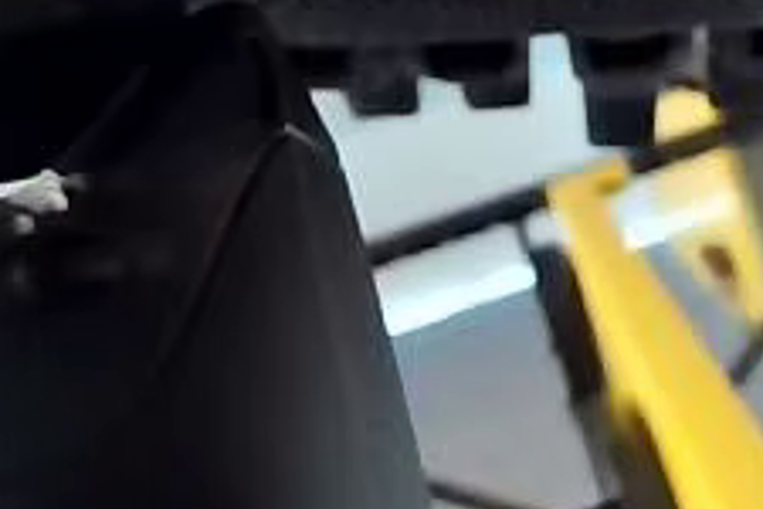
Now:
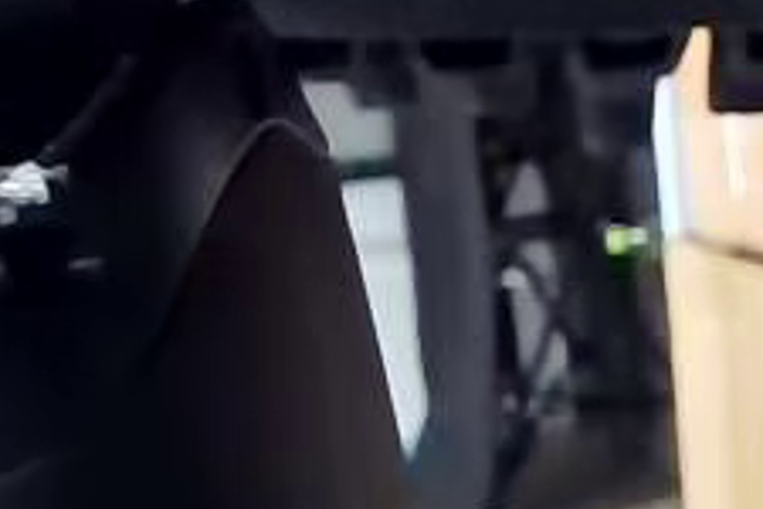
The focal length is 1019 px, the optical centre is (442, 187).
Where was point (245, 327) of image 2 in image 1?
on the gripper
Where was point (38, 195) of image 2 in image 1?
moved
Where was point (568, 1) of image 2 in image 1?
on the gripper
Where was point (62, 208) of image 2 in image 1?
on the gripper
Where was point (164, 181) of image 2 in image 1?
on the gripper
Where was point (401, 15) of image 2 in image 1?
on the gripper
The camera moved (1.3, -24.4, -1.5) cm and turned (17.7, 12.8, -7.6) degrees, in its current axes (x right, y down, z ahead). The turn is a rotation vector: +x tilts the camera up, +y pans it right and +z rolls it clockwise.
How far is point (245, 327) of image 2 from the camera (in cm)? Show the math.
Same point in image 1: it moves with the camera, so can't triangulate
Depth ≈ 6.6 cm
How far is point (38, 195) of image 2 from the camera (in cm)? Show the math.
Same point in image 1: it moved, so can't triangulate
Depth ≈ 5.3 cm
